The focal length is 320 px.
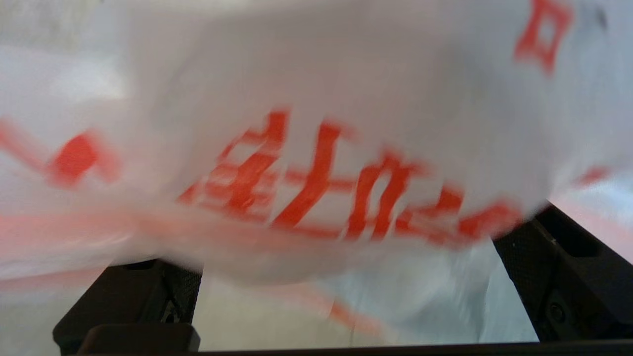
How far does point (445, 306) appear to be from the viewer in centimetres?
49.2

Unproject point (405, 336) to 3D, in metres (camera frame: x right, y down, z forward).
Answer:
(0.138, 0.242, 0.498)

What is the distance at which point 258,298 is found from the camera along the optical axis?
45.6 centimetres

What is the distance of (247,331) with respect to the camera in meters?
0.469

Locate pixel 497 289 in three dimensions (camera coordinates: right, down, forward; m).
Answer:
(0.277, 0.166, 0.491)

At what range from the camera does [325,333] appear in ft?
1.583

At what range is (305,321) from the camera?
0.473m

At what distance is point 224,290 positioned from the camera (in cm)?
44.9

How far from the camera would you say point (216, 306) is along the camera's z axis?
0.454 meters

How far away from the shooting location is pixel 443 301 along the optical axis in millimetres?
489

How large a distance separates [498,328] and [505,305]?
0.143 feet

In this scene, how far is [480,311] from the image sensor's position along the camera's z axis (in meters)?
0.499

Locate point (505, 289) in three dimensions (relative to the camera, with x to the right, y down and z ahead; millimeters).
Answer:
(290, 166, 492)
